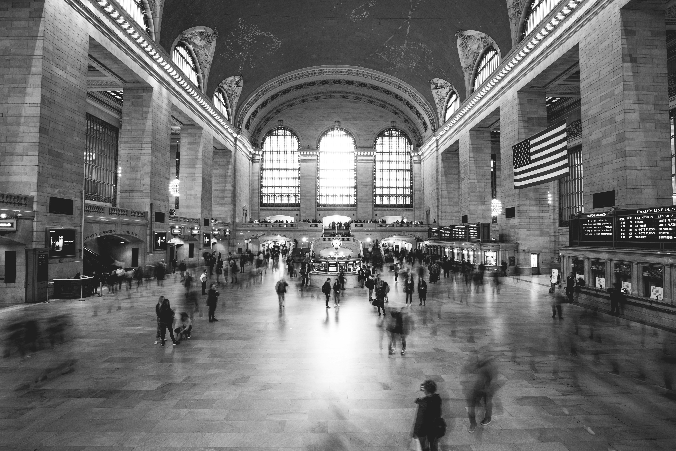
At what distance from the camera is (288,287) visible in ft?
55.9

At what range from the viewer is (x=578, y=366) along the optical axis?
6.73 m

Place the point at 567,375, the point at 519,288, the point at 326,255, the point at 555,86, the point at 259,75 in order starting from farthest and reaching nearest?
the point at 259,75, the point at 326,255, the point at 555,86, the point at 519,288, the point at 567,375

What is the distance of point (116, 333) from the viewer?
8.96 m

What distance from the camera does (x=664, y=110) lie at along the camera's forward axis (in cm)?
1363

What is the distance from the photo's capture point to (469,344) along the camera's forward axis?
806cm

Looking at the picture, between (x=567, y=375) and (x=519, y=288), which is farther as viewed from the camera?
(x=519, y=288)

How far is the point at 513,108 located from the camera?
2256 cm

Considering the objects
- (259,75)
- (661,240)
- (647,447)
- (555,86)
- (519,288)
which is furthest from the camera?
(259,75)

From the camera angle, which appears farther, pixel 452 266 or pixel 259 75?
pixel 259 75

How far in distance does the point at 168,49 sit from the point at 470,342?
79.9 feet

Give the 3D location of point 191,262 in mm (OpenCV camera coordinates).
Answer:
(-10830, 2765, 26562)

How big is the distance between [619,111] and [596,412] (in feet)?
43.5

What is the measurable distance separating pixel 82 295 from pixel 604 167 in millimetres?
21083

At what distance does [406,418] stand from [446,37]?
29.9 meters

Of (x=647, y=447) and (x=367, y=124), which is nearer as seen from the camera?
(x=647, y=447)

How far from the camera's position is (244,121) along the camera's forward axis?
39.0m

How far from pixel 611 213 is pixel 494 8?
16879 millimetres

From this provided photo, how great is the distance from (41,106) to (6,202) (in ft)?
12.6

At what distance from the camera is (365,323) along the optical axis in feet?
33.0

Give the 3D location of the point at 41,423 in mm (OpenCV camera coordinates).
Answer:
(-3855, 2574, 4676)

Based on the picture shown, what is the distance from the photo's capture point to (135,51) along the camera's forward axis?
1917 centimetres

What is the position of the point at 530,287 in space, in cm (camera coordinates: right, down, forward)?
(916, 295, 1709)
